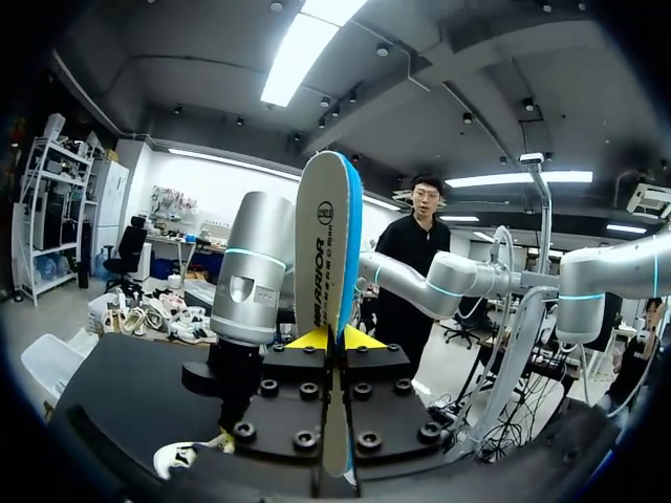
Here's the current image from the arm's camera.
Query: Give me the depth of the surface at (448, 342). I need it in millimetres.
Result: 2949
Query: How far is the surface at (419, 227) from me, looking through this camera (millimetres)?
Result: 1176
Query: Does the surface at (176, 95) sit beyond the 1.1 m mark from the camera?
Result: yes
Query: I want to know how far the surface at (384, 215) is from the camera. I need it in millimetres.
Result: 6110
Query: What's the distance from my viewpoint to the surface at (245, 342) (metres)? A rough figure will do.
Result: 0.25
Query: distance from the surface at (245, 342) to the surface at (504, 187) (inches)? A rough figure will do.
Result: 201
